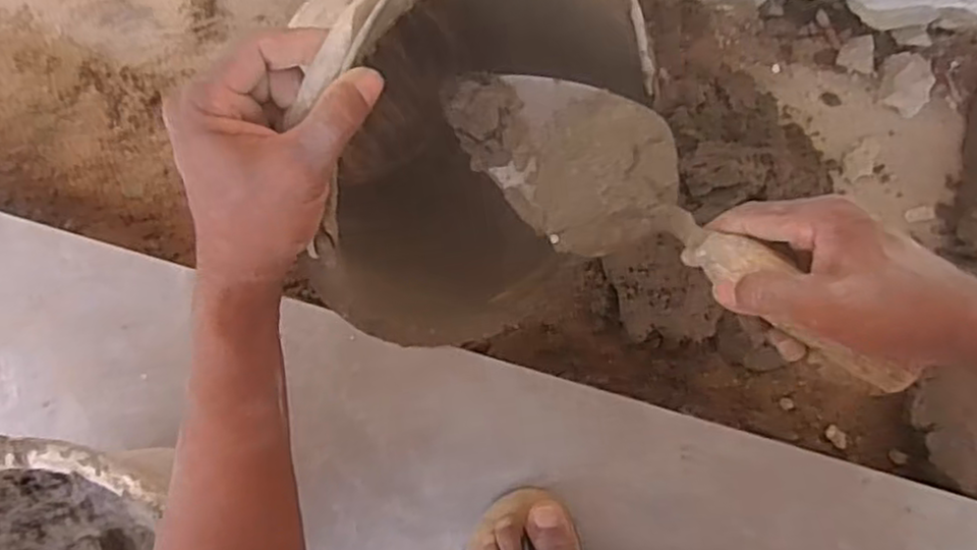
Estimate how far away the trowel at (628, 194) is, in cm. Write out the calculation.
Opposite edges: (445, 88), (917, 377)
Physical span ~ 31.5 cm
Span in pixels = sqrt((917 - 445)**2 + (377 - 88)**2) = 553 px
Focal length ~ 730 px
Distance = focal length * physical span / span in pixels = 730 * 31.5 / 553 = 41.6 cm
